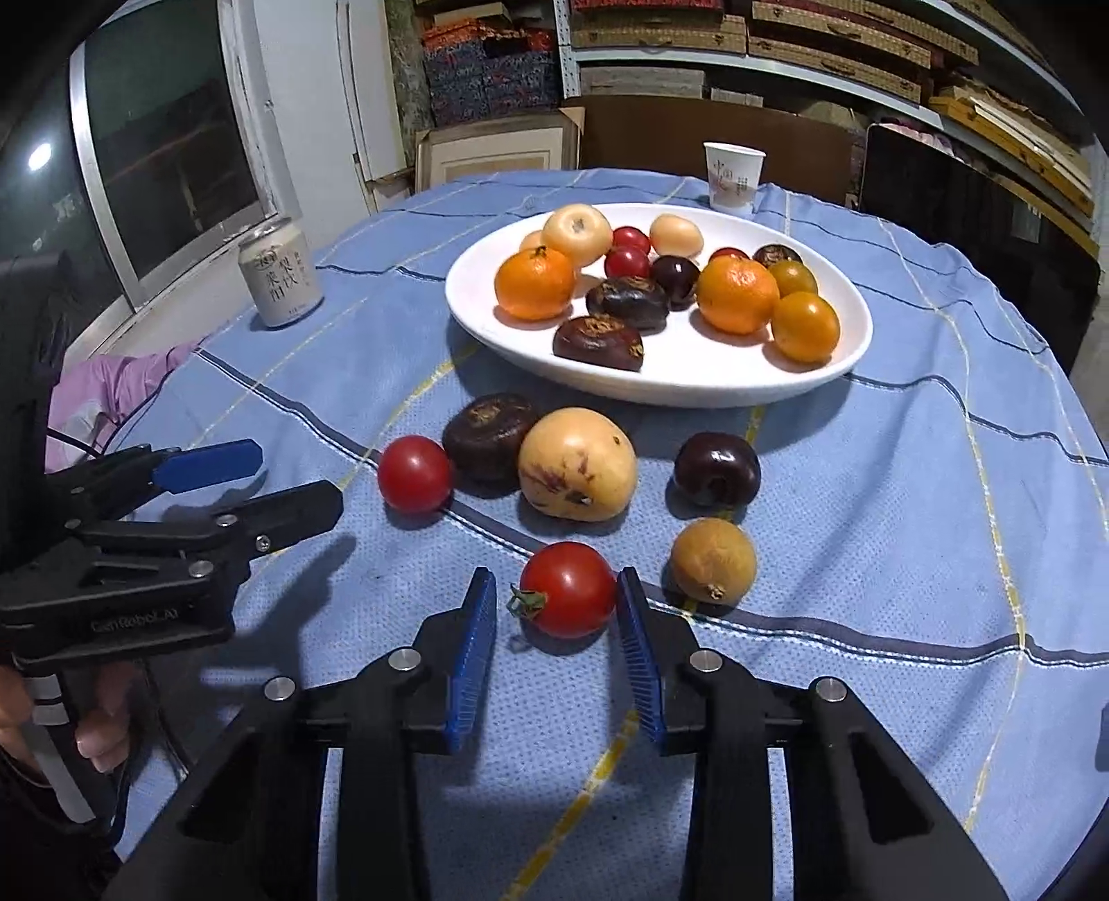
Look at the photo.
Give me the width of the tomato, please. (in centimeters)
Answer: 2.8 centimeters
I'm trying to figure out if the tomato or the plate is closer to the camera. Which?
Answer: the tomato
